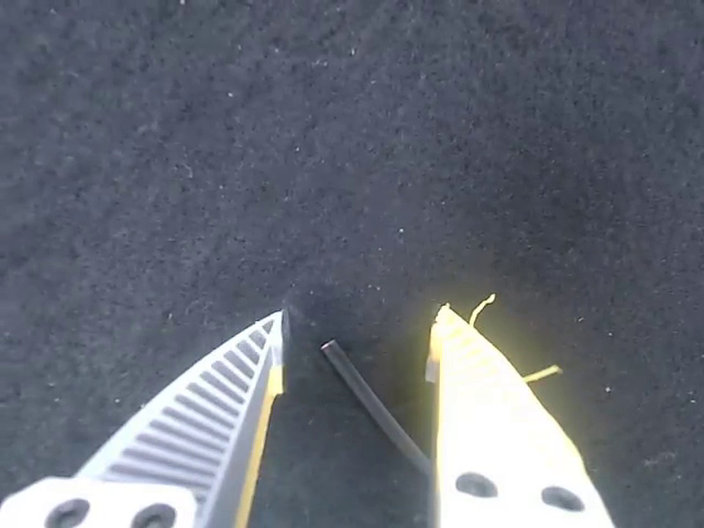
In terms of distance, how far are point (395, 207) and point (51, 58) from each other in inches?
3.50

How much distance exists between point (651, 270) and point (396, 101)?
0.294 feet

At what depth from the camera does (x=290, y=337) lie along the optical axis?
0.13 metres

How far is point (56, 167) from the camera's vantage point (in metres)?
0.12

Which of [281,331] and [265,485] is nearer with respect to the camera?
[281,331]

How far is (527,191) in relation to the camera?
0.14 meters

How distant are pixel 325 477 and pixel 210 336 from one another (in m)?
0.05

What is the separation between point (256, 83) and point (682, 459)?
0.17 metres

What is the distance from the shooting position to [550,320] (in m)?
0.14

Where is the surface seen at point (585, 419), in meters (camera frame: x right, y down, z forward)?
(0.073, 0.048, 0.149)

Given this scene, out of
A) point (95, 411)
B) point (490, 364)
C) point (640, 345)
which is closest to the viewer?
point (490, 364)

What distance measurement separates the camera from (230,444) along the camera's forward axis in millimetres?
85

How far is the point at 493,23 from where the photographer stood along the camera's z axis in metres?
0.13

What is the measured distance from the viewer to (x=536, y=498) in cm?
7.2

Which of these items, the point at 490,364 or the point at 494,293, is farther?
the point at 494,293

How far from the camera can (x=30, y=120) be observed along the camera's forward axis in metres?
0.12

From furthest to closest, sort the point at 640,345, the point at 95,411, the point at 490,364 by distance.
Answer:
the point at 640,345, the point at 95,411, the point at 490,364

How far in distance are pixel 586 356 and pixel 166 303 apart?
119 mm

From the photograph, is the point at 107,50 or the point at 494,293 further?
the point at 494,293

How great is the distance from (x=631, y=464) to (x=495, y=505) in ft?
0.36

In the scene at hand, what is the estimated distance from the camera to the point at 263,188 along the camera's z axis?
127 millimetres

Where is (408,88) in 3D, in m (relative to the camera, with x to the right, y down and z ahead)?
(0.018, -0.044, 0.129)

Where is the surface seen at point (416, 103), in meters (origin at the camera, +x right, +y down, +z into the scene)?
(0.020, -0.040, 0.130)
